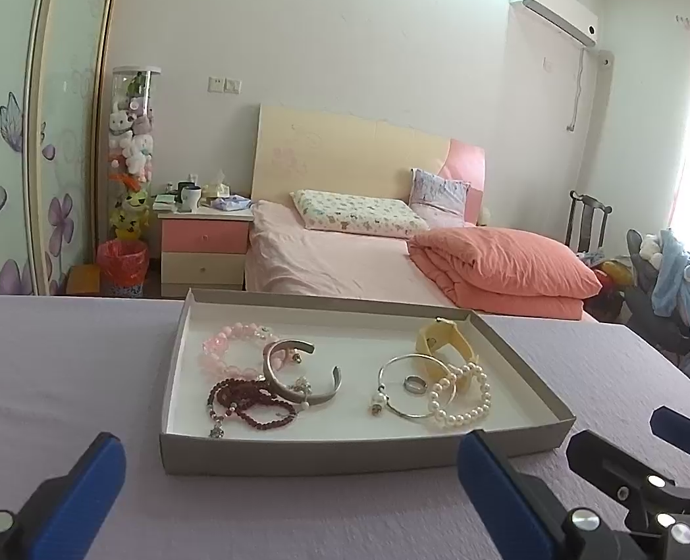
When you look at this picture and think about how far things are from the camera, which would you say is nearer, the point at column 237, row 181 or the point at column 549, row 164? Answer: point at column 237, row 181
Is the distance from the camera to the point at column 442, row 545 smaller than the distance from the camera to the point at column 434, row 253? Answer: yes
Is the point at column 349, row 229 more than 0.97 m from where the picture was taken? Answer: yes
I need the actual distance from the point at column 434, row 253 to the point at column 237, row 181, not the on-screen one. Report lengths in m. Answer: 1.18
